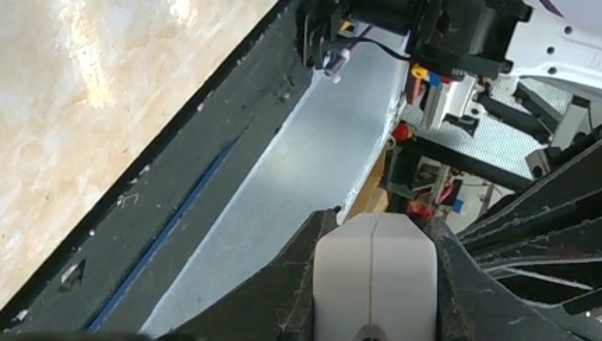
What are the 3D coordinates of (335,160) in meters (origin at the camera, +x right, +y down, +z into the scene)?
(0.047, -0.014, 0.790)

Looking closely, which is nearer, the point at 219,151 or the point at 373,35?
the point at 219,151

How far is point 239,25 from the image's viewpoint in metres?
0.388

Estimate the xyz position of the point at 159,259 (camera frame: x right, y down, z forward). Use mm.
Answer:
(-89, 56, 402)

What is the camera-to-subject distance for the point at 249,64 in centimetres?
41.9

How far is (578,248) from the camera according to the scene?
207 mm

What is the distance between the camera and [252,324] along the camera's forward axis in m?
0.083

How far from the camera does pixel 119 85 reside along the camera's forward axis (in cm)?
29.6

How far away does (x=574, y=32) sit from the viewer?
47.6 cm

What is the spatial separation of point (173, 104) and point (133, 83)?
4.5 centimetres

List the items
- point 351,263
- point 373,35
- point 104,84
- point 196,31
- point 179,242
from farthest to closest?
point 373,35
point 179,242
point 196,31
point 104,84
point 351,263

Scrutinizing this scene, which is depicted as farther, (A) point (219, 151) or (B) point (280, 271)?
(A) point (219, 151)

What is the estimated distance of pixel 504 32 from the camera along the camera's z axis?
18.64 inches

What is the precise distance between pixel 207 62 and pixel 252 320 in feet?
0.983

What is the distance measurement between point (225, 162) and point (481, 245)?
24.7 centimetres

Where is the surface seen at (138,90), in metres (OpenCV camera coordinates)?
(-0.080, -0.040, 0.312)

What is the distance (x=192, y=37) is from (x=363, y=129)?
57.3 cm

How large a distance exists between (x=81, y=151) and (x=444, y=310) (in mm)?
232

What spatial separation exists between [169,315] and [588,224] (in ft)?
1.075

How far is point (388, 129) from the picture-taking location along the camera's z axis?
109.8 centimetres

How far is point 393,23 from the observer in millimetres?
515

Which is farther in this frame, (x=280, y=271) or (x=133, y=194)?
(x=133, y=194)

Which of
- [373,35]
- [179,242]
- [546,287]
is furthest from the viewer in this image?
[373,35]
